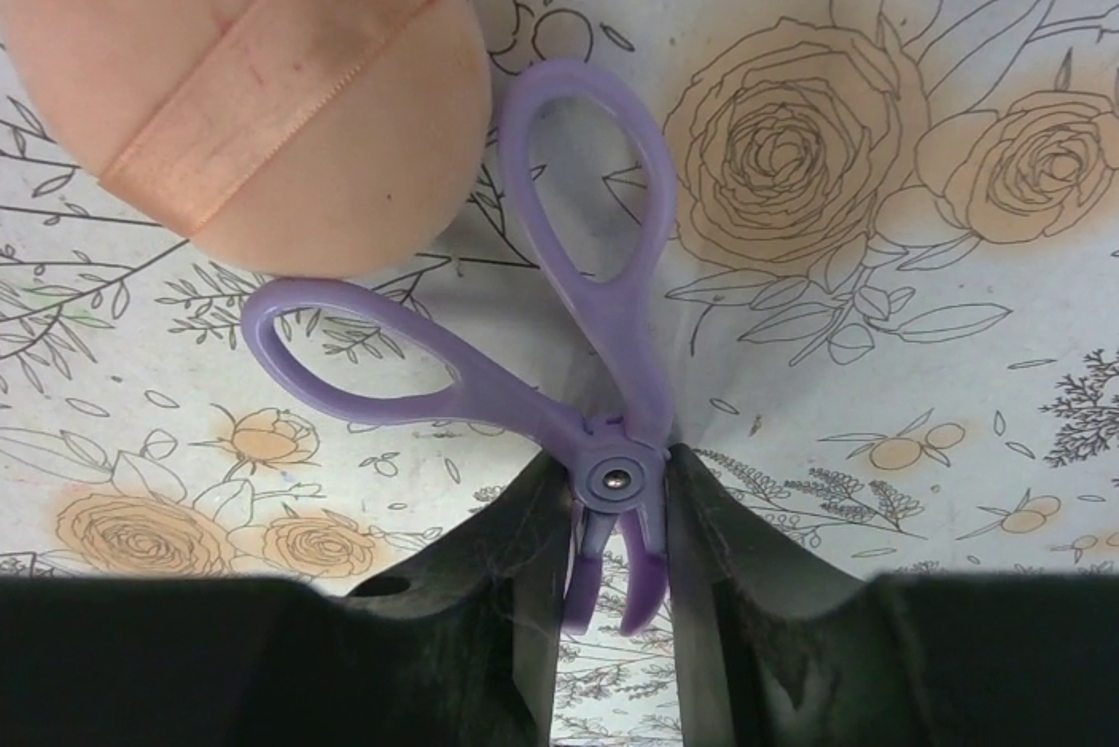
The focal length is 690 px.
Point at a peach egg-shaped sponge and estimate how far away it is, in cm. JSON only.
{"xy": [269, 109], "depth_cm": 8.6}
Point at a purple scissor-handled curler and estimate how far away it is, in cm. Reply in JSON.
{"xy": [607, 448], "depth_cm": 12.9}
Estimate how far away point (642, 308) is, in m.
0.118
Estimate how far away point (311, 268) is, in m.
0.099
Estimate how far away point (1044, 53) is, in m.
0.097
